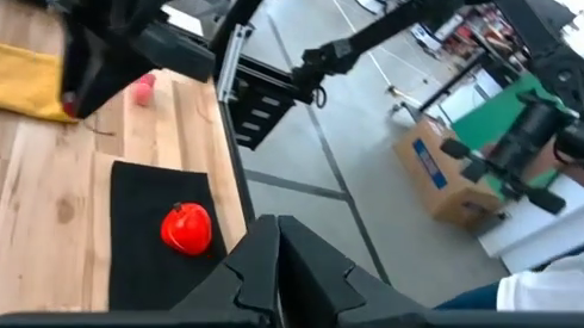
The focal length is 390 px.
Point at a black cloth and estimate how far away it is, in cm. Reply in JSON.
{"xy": [156, 273], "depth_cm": 44.3}
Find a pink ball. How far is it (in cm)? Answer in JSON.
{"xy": [143, 91], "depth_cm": 61.7}
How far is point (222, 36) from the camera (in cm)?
76.5
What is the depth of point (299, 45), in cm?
349.0
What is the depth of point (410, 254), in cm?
247.6
